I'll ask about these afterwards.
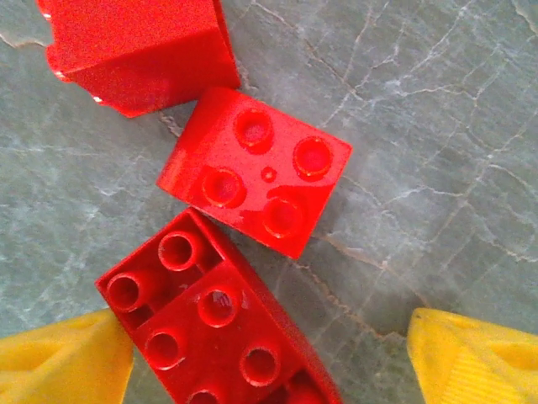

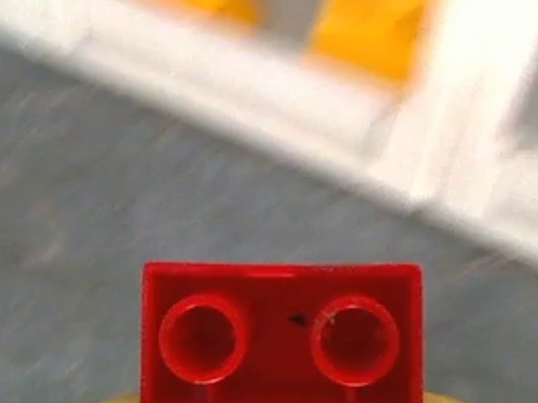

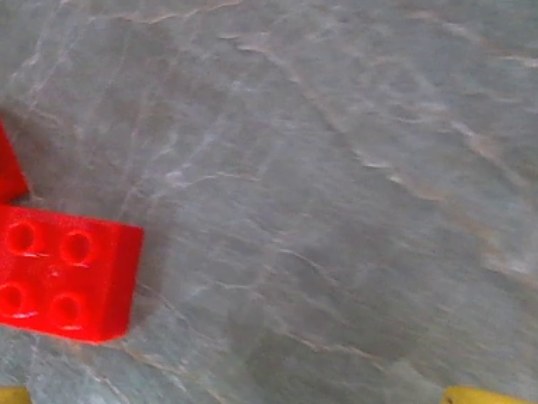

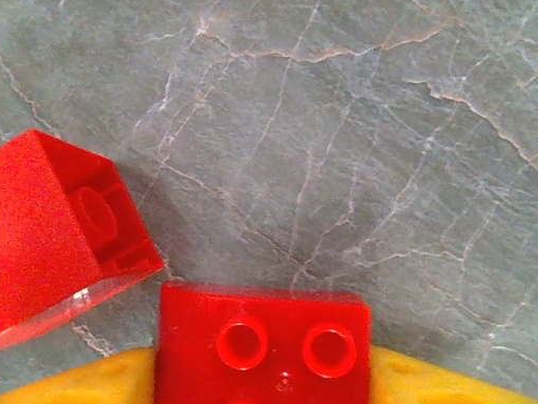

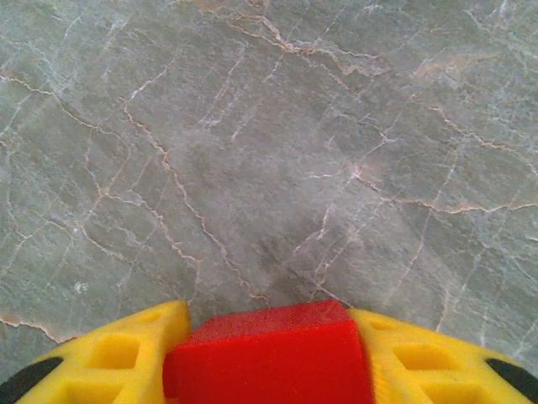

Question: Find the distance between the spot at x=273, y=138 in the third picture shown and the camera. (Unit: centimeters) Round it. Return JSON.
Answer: {"result_cm": 16}

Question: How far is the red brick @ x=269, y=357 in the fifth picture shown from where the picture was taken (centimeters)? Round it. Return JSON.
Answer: {"result_cm": 7}

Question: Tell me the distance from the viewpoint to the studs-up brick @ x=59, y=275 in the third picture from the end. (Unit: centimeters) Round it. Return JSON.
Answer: {"result_cm": 14}

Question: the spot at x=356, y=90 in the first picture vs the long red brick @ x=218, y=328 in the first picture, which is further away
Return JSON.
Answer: {"result": "spot at x=356, y=90 in the first picture"}

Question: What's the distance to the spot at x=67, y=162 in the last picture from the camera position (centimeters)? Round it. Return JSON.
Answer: {"result_cm": 11}

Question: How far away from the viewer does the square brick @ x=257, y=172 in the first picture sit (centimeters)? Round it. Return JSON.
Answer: {"result_cm": 8}

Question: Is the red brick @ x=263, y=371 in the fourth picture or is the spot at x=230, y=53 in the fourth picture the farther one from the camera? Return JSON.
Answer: {"result": "spot at x=230, y=53 in the fourth picture"}

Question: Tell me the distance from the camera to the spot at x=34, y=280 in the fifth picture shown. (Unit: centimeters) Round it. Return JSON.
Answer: {"result_cm": 11}

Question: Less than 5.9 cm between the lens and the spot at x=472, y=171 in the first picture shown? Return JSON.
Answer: {"result": false}

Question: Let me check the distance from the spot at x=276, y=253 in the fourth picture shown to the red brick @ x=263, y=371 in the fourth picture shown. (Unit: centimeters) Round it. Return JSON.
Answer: {"result_cm": 3}

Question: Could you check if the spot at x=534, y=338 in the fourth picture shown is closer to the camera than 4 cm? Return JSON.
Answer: {"result": false}

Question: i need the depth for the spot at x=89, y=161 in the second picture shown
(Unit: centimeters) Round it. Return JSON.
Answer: {"result_cm": 23}

